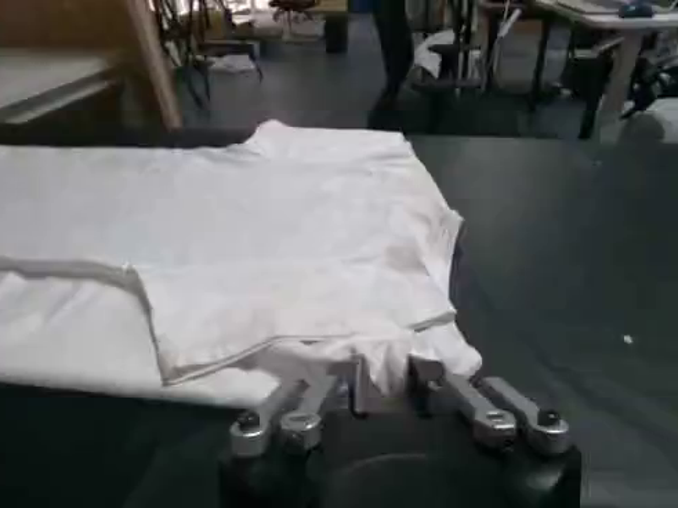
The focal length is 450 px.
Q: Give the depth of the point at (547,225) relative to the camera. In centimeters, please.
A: 38.9cm
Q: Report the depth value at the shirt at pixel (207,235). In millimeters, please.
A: 388mm
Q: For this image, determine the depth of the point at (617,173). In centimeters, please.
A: 46.9cm
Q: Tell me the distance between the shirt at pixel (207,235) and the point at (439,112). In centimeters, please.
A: 132.5cm
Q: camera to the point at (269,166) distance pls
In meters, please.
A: 0.508m
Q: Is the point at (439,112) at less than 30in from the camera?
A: No
